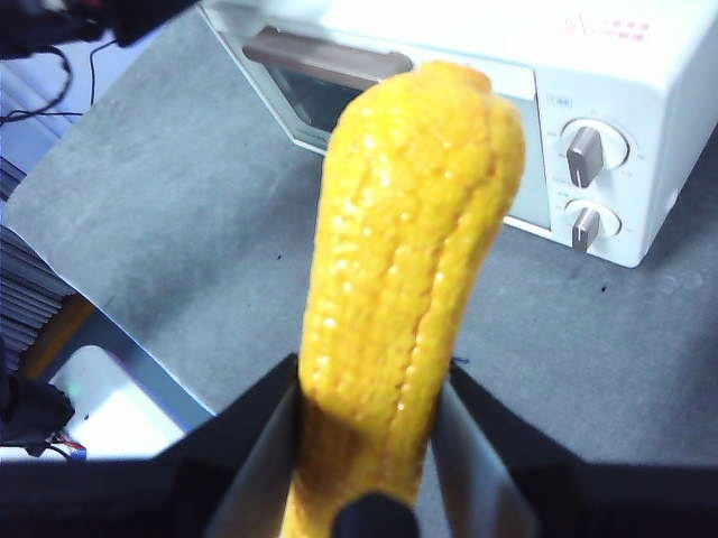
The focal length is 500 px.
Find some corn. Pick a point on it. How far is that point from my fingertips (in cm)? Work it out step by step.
Where the fingertips would meet: pixel (367, 364), depth ≈ 13.4 cm
Corn: pixel (411, 257), depth ≈ 9.2 cm
Forward = object depth - fingertip depth = 9.2 - 13.4 = -4.2 cm
Right of the fingertips ≈ 0.8 cm
Down from the fingertips ≈ -2.8 cm
Straight-line distance = √(forward² + right² + down²) = √((-4.2)² + 0.8² + (-2.8)²) = 5.1 cm
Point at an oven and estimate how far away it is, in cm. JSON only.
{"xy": [628, 124], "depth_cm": 25.5}
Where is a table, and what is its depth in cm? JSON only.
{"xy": [190, 189], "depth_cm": 63.2}
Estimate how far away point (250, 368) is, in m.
0.474
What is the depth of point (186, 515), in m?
0.061
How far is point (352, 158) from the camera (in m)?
0.091
